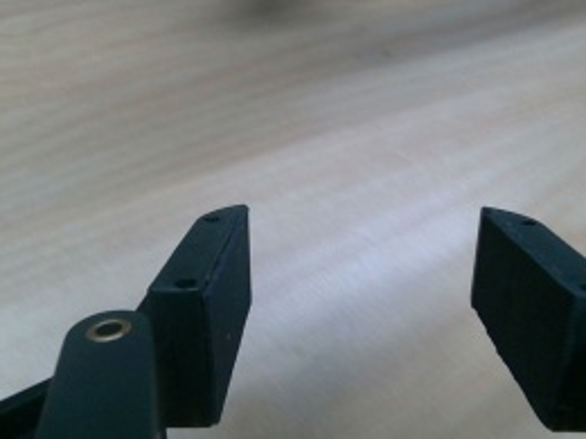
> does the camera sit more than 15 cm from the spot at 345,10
Yes
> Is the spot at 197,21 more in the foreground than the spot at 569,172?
No
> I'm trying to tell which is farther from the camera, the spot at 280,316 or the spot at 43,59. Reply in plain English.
Looking at the spot at 280,316 and the spot at 43,59, the one further back is the spot at 43,59.
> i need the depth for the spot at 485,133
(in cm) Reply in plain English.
The spot at 485,133 lies at roughly 19.0 cm from the camera.
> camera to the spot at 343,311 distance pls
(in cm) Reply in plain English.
The spot at 343,311 lies at roughly 14.0 cm from the camera.
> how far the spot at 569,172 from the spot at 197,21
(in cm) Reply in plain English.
The spot at 569,172 and the spot at 197,21 are 17.0 cm apart.
